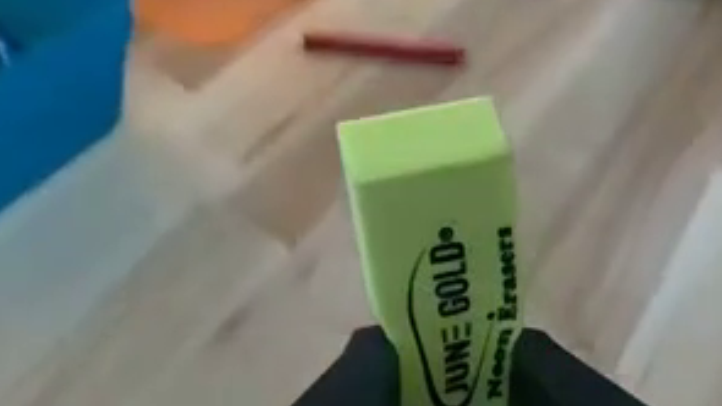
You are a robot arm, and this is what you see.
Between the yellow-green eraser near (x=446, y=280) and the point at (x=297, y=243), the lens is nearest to the yellow-green eraser near (x=446, y=280).
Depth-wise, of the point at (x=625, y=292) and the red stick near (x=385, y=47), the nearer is the point at (x=625, y=292).
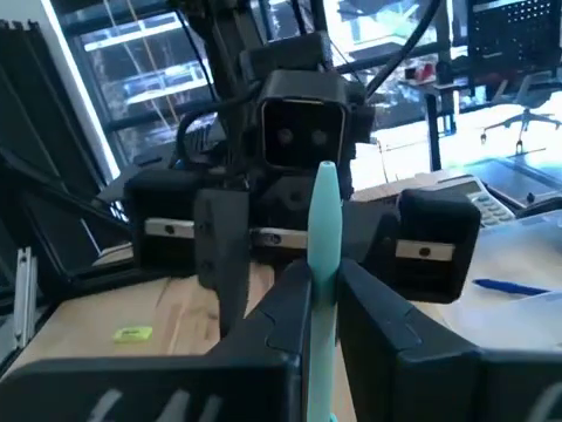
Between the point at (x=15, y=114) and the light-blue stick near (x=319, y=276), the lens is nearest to the light-blue stick near (x=319, y=276).
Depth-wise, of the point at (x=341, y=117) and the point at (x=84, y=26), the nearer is the point at (x=341, y=117).
